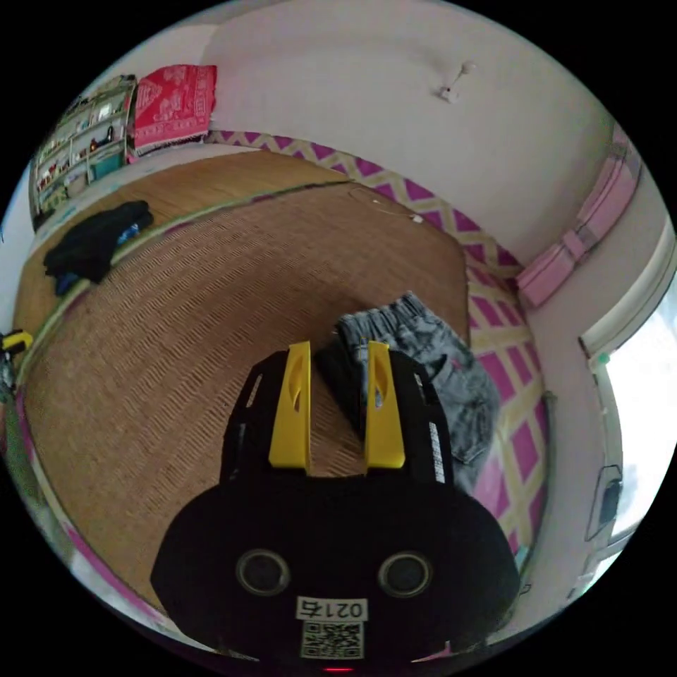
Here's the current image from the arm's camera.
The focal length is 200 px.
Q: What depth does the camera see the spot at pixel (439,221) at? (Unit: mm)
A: About 1375 mm.
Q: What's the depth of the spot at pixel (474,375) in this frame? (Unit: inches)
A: About 19.5 in.
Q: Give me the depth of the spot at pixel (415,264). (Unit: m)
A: About 0.867 m.
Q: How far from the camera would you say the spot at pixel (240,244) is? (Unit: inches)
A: About 23.3 in.
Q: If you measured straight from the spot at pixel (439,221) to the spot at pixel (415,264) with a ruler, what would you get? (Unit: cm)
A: About 96.9 cm.
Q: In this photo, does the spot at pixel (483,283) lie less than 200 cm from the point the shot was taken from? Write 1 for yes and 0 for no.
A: 1
